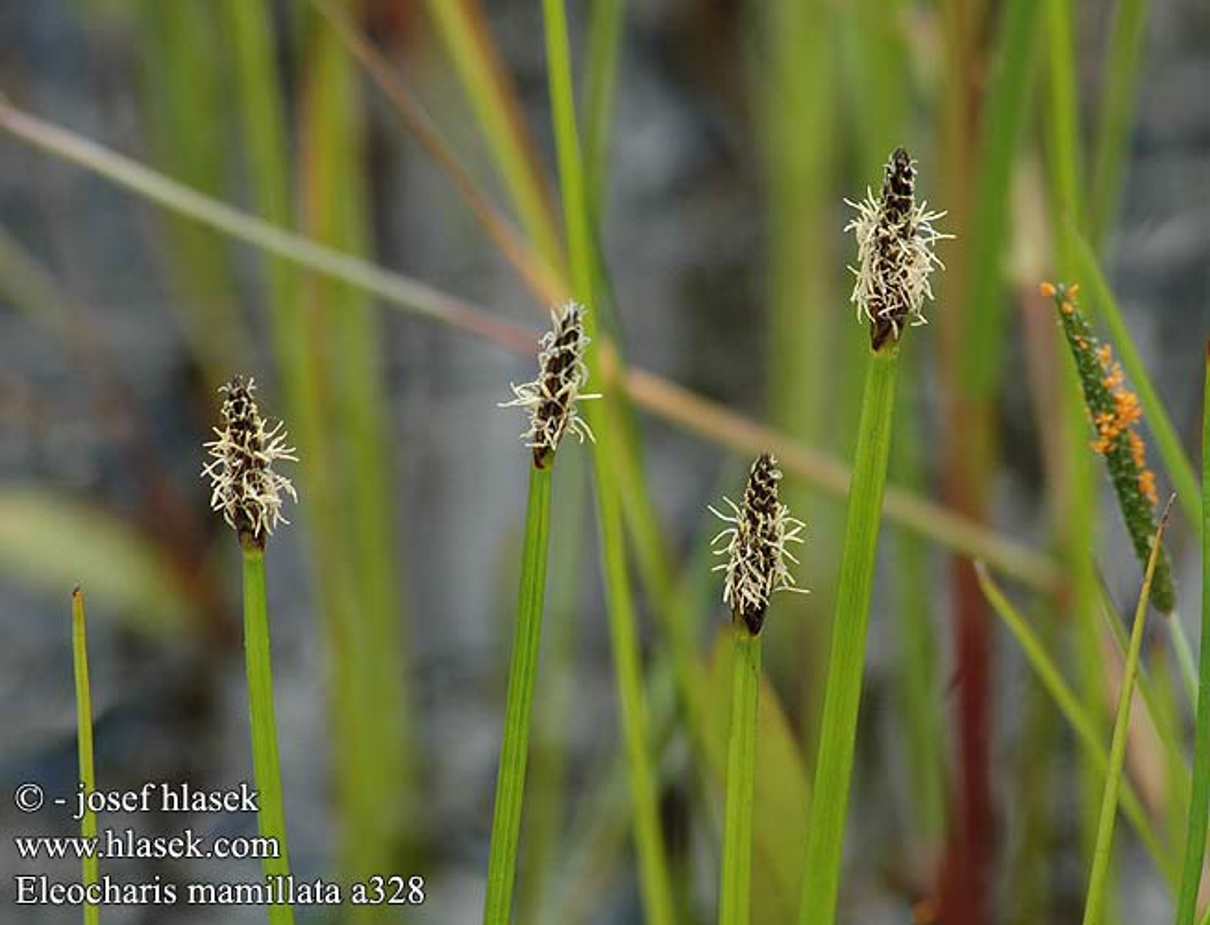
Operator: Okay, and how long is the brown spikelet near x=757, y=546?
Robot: 1.3 centimeters.
